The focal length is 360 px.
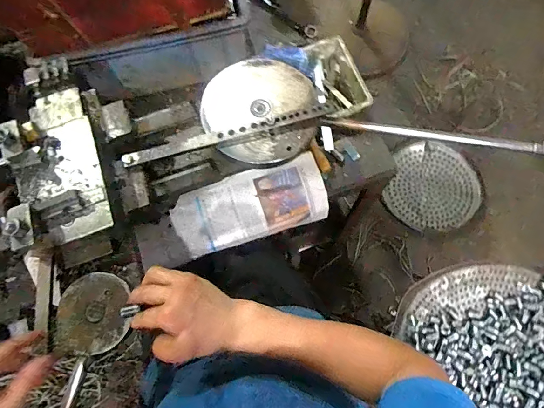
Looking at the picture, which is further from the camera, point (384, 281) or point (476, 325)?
point (384, 281)

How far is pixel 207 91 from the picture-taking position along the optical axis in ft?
1.964

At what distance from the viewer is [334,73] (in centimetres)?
75.2

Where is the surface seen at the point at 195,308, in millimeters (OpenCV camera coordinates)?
(-78, 106, 362)

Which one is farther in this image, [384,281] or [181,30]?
[384,281]

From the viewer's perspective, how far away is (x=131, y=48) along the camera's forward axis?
0.646m

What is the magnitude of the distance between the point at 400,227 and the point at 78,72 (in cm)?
120.3

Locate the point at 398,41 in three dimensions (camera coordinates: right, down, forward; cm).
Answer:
(61.6, -78.8, 173.2)

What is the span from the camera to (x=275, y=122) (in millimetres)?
561

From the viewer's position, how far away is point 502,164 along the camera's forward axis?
4.799 feet

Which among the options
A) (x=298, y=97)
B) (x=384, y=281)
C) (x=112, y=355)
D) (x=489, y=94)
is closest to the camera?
(x=112, y=355)

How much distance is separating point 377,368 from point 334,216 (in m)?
0.793

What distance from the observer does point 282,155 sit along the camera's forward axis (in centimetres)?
56.5

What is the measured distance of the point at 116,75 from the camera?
670 mm

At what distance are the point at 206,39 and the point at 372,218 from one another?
960mm

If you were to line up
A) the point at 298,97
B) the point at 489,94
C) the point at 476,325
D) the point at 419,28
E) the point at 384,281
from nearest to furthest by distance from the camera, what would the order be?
1. the point at 298,97
2. the point at 476,325
3. the point at 384,281
4. the point at 489,94
5. the point at 419,28

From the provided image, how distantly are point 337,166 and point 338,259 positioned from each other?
0.739 m

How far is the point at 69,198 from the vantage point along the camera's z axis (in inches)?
18.51

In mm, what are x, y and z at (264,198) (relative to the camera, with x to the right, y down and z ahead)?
(-14, -11, 654)

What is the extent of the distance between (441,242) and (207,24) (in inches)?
46.14

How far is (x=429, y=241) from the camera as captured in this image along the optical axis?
1.396 metres

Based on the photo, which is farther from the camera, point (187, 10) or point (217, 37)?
point (217, 37)

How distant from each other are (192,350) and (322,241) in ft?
2.753
